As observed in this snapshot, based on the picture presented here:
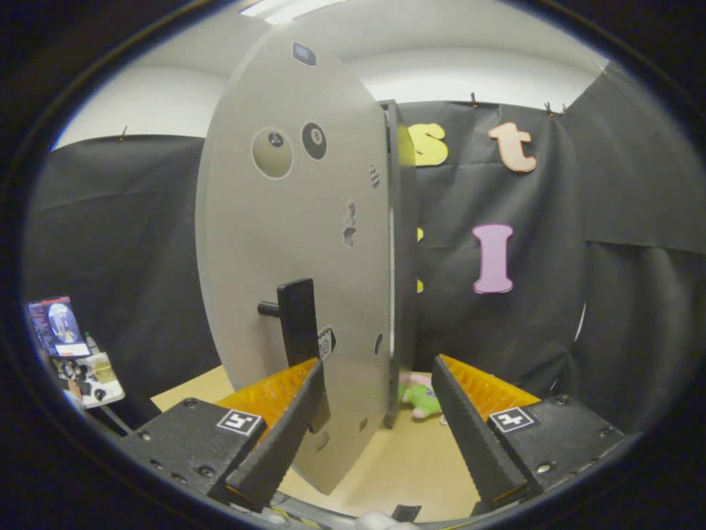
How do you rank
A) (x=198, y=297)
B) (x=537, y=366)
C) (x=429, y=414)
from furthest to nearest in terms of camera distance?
(x=198, y=297), (x=537, y=366), (x=429, y=414)

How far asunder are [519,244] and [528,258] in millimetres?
78

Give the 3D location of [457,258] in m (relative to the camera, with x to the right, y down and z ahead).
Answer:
(0.414, -0.032, 0.900)

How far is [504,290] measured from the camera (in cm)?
82.5

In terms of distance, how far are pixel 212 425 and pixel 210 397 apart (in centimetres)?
89.7

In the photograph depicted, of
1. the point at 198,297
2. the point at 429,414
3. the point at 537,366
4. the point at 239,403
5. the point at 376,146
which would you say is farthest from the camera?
the point at 198,297

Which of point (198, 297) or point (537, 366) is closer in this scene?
point (537, 366)

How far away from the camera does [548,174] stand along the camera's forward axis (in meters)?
0.670

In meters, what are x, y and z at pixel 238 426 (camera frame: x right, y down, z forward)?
(-0.045, 0.069, 0.063)

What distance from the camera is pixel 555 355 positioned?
726mm

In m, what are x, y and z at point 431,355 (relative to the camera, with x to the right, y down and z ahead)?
(0.356, 0.479, 0.996)

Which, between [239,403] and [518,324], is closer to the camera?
[239,403]

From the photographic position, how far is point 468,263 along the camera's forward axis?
2.896 ft

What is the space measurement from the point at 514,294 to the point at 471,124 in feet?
2.814

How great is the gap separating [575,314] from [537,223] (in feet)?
1.603

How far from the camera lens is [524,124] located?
664mm

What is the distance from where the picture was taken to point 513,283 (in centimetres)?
81.1

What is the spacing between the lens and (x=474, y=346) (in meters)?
0.907

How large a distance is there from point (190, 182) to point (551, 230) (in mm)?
1833

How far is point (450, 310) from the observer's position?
0.935 metres

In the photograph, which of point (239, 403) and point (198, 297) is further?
point (198, 297)

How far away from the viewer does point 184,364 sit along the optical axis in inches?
41.50

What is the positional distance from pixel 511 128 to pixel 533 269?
2.303 ft
